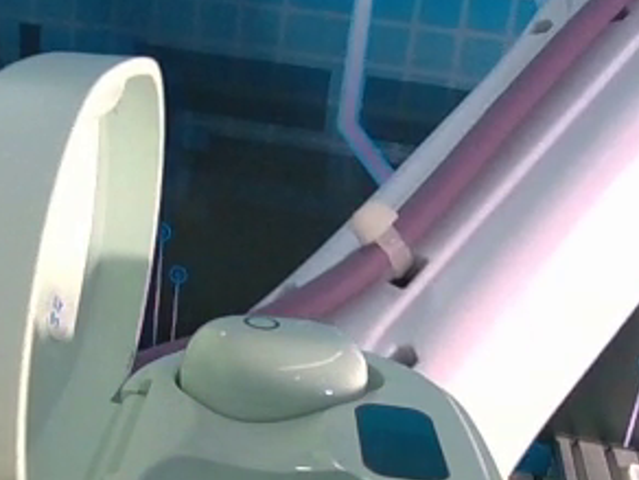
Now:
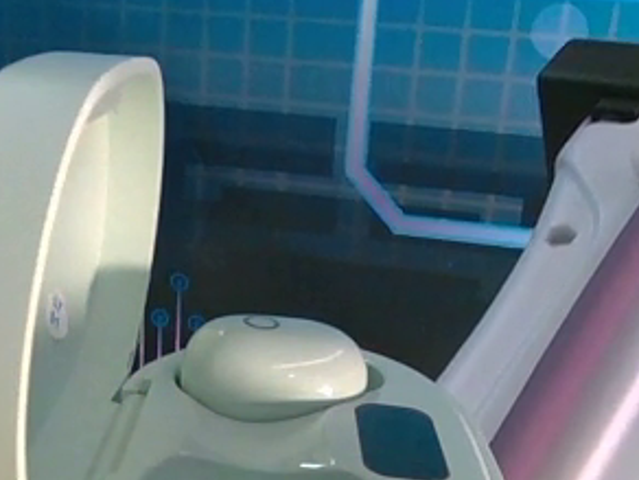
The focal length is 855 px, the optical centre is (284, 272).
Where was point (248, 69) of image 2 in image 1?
[243, 15]
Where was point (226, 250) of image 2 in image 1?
[211, 202]
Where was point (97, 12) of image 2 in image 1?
out of view
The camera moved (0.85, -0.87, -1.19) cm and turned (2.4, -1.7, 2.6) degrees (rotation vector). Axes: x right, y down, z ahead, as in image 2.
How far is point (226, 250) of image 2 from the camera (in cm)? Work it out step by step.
Same point in image 1: (211, 202)
Lens distortion: small
Without the rotation = (211, 202) rotated by (-2.4, 1.7, -2.6) degrees = (234, 241)
Parallax in y = 241 − 250 = -9 px, too small to triangulate
Depth by eye ≈ 78.2 cm
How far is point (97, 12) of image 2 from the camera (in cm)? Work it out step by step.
Same point in image 1: out of view, so can't triangulate
Depth by eye ≈ 74.4 cm
